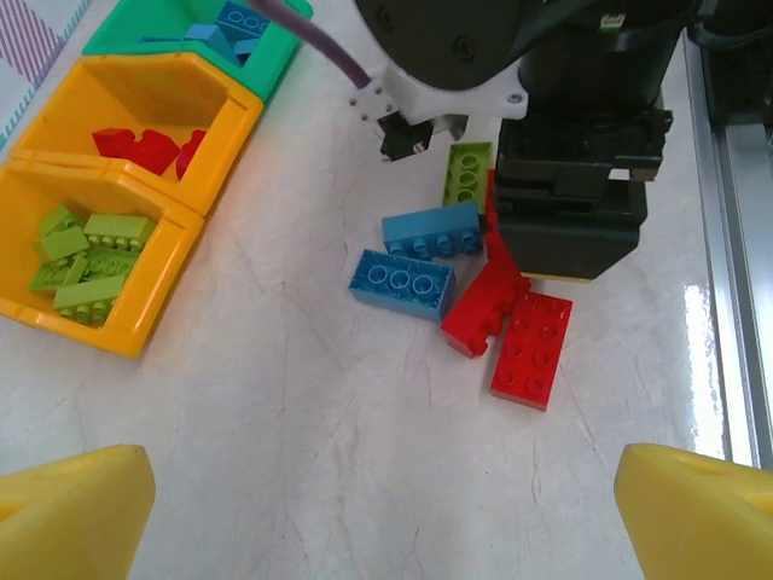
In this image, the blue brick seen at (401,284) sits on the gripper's right.
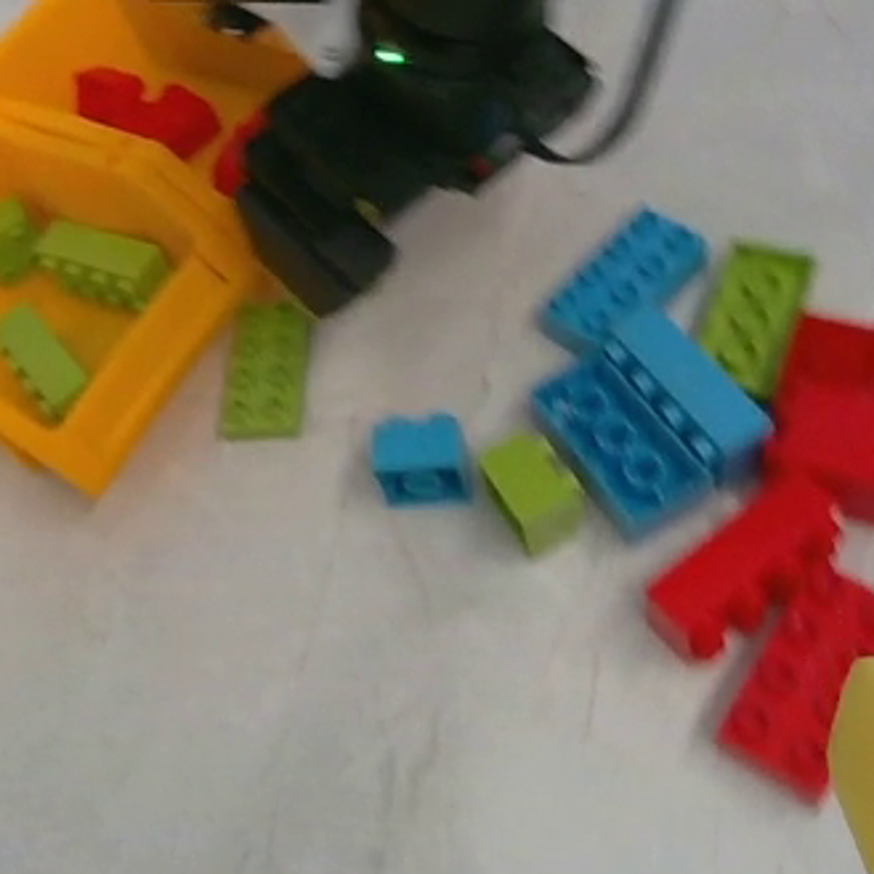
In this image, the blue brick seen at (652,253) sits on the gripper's right.
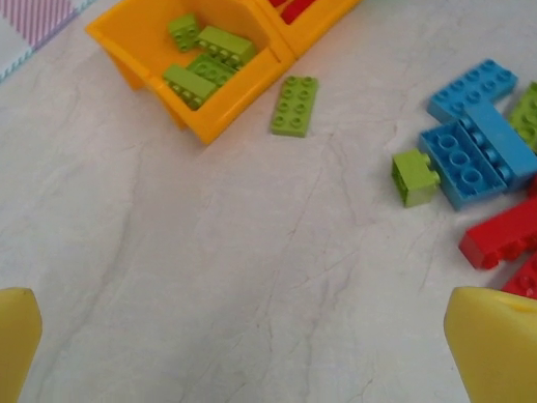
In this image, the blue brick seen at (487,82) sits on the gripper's right.
